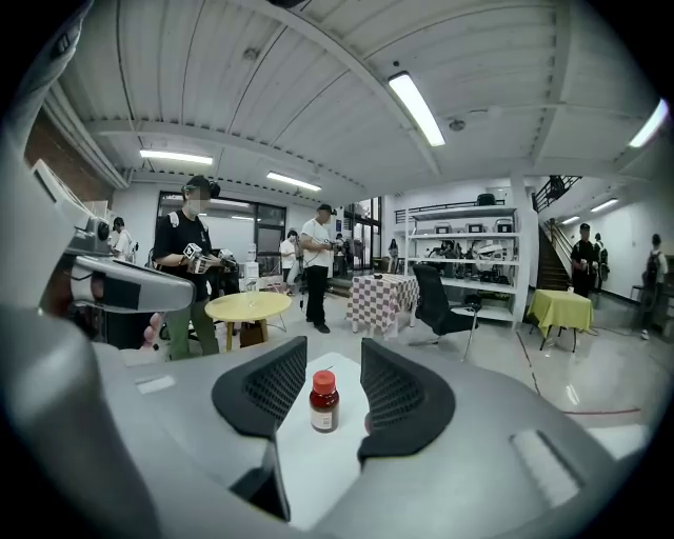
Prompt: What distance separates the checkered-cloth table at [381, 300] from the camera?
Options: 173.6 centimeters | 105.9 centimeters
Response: 173.6 centimeters

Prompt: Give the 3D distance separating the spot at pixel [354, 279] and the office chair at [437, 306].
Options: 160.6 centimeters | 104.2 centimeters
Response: 104.2 centimeters

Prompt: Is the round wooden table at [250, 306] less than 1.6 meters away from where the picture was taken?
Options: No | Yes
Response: Yes

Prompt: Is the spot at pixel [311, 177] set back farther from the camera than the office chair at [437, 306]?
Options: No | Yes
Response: Yes

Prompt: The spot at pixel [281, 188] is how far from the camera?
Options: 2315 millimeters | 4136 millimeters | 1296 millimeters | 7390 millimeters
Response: 4136 millimeters

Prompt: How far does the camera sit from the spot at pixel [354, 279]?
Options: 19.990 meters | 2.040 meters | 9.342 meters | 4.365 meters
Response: 2.040 meters

